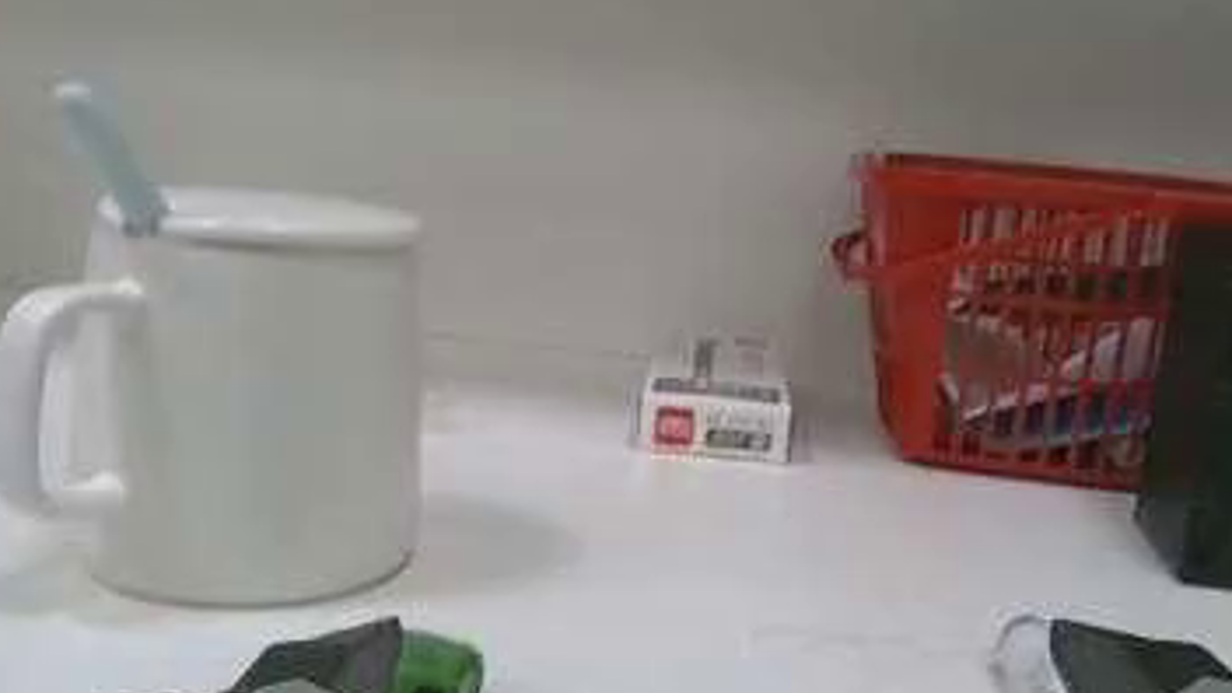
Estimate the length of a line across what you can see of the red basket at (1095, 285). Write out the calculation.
True span ≈ 11.9 cm
Edge pixels: (1073, 480), (1109, 174)
Apparent span = √((1109 - 1073)² + (480 - 174)²) = 308 px
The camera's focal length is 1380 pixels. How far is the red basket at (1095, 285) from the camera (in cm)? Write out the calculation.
Depth = focal length × true span / apparent span = 1380 × 11.9 / 308 = 53.3 cm
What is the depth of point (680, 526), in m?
0.435
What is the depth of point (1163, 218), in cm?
47.9
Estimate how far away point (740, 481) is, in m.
0.492
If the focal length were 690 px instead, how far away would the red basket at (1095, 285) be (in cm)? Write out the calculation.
Depth = focal length × true span / apparent span = 690 × 11.9 / 308 = 26.7 cm
